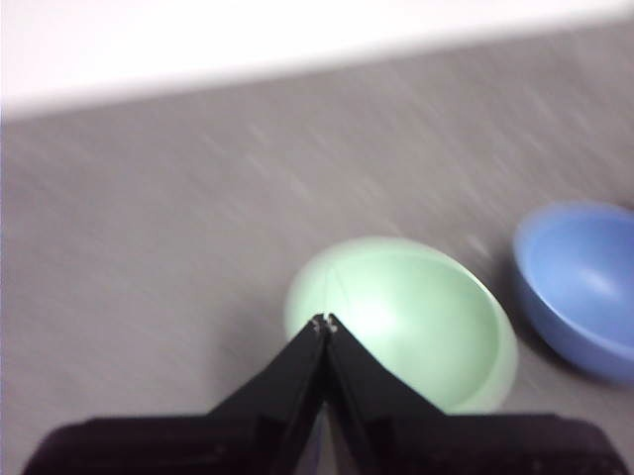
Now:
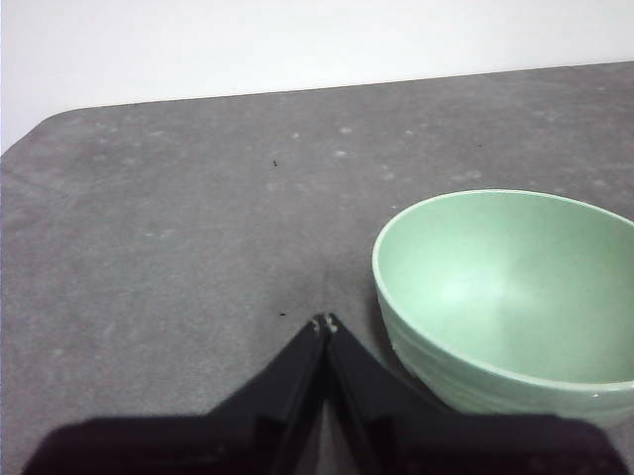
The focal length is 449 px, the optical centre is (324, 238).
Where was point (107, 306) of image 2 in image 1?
[74, 354]
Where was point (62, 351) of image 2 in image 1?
[46, 402]
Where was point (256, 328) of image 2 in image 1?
[203, 361]
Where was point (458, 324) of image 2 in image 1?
hidden
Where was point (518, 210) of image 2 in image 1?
[395, 255]
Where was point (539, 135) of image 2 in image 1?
[429, 136]
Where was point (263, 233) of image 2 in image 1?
[198, 264]
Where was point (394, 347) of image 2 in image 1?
hidden
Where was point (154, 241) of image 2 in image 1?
[101, 283]
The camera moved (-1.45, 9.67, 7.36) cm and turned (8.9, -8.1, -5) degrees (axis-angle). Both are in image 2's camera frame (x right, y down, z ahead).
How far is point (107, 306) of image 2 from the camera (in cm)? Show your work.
Match in image 1: (74, 354)
Lens distortion: small
With the camera's turn undone = (74, 354) rotated by (-8.9, 8.1, 5) degrees = (130, 402)
Parallax in y = 402 - 306 = 96 px
Pixels from centre = 402 - 238 = 164 px
Depth = (focal length · move down - pixels from centre · move ahead) / parallax = (449 · 9.67 - 164 · 7.36) / 96 = (4341.83 - 1207.04) / 96 = 3134.79 / 96 = 32.7 cm
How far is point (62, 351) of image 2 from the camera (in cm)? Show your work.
Match in image 1: (46, 402)
Lens distortion: small
With the camera's turn undone = (46, 402) rotated by (-8.9, 8.1, 5) degrees = (97, 447)
Parallax in y = 447 - 351 = 96 px
Pixels from centre = 447 - 238 = 209 px
Depth = (focal length · move down - pixels from centre · move ahead) / parallax = (449 · 9.67 - 209 · 7.36) / 96 = (4341.83 - 1538.24) / 96 = 2803.59 / 96 = 29.2 cm
